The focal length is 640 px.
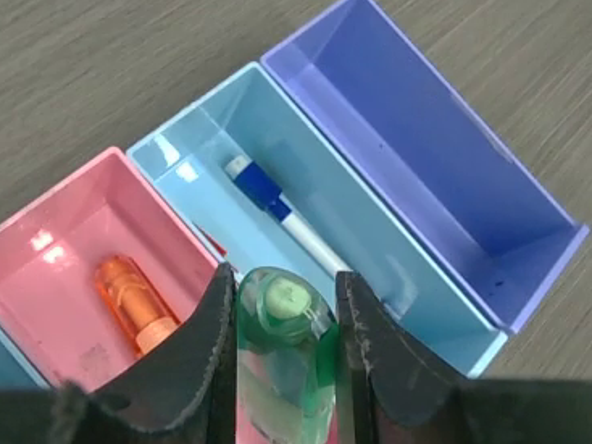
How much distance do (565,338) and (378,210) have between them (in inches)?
6.75

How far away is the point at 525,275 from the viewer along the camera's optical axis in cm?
31.0

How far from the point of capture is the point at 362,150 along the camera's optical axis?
14.42 inches

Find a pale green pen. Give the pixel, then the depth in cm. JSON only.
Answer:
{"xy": [281, 352], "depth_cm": 12.9}

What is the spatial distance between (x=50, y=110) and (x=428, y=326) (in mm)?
220

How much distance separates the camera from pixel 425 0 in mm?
413

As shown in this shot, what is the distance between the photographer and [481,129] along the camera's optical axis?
0.314m

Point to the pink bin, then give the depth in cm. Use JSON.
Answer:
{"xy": [58, 255], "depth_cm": 30.1}

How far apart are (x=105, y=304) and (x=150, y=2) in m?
0.170

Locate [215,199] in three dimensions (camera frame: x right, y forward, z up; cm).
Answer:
(-4.2, 33.0, 1.2)

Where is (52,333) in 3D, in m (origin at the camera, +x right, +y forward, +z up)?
(-0.111, 0.292, -0.051)

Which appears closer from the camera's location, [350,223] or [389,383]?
[389,383]

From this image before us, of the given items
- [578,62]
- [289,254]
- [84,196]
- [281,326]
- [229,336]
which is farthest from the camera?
[578,62]

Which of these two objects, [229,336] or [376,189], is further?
[376,189]

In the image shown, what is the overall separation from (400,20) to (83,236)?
0.238 metres

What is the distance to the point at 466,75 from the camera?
40.7 centimetres

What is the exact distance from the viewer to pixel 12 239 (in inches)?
9.95

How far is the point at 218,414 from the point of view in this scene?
76mm

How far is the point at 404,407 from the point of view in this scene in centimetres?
6.9
